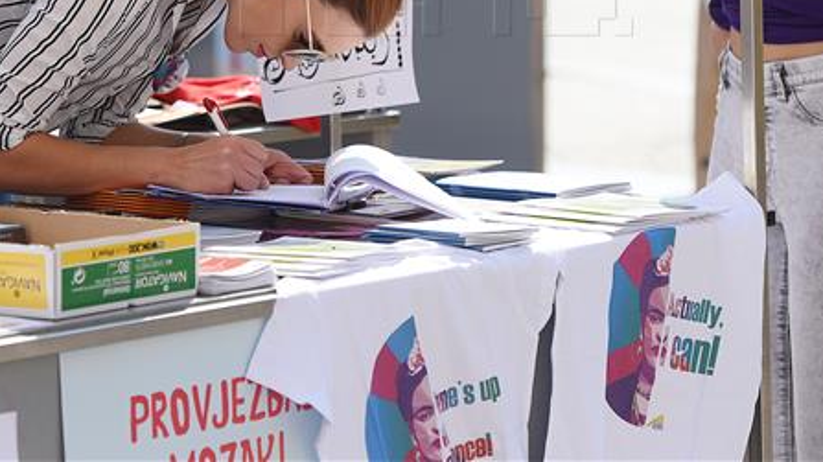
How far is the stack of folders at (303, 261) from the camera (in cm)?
427.7
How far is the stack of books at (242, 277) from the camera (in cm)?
395.7
